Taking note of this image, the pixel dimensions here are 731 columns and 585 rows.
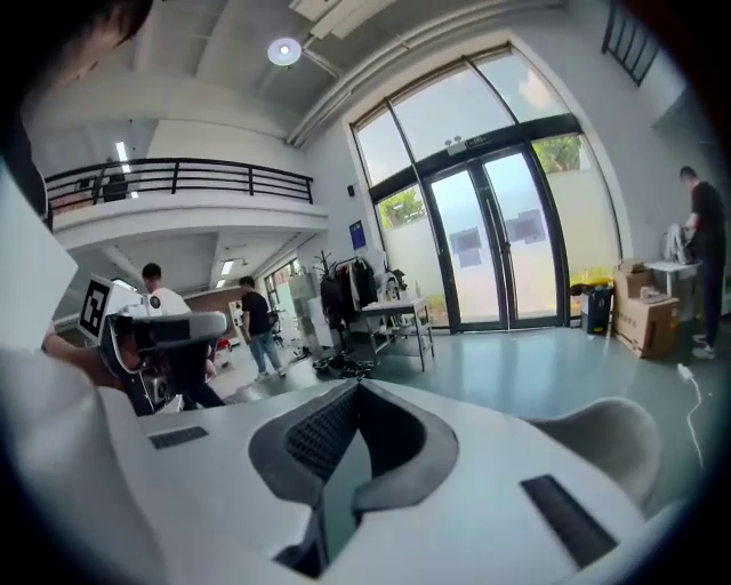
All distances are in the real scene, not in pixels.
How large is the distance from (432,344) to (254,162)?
434.0 centimetres

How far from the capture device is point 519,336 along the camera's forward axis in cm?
171.6

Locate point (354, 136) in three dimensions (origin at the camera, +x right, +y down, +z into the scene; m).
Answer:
(-0.147, -3.221, 2.735)

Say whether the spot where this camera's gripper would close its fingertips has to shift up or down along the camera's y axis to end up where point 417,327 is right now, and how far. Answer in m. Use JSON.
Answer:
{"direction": "down", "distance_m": 0.258}

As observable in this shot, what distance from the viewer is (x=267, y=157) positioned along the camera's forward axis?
2706mm

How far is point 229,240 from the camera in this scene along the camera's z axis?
2.821 meters

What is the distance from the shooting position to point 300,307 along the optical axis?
348.4 cm

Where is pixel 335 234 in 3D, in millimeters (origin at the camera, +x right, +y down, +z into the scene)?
(-515, -1195, 3198)

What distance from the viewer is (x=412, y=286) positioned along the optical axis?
2.778 meters

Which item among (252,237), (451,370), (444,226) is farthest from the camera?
(252,237)

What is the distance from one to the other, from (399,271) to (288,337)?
4.090 metres

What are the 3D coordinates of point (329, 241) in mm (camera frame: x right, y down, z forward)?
(-648, -1102, 3329)

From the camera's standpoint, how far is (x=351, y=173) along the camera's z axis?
2.685 meters

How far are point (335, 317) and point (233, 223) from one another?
6.830ft

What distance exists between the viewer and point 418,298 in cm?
188.9

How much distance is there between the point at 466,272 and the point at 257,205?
129.83 inches

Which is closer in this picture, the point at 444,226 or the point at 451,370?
the point at 451,370

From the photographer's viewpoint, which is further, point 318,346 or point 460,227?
point 318,346

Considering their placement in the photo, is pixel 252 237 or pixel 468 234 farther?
pixel 252 237

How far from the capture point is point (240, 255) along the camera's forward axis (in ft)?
12.632

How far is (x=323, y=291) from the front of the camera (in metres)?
2.571

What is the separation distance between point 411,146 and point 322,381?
12.118ft

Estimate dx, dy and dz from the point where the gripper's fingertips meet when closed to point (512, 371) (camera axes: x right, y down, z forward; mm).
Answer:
(1391, 639, 1114)

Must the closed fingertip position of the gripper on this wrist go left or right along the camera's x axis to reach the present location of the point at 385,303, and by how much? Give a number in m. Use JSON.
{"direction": "right", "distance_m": 0.286}

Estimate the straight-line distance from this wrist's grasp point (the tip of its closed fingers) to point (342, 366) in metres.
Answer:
2.213

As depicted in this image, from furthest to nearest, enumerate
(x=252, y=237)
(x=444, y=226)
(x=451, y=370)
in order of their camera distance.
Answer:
(x=252, y=237)
(x=444, y=226)
(x=451, y=370)

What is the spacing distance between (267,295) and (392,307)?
5847 millimetres
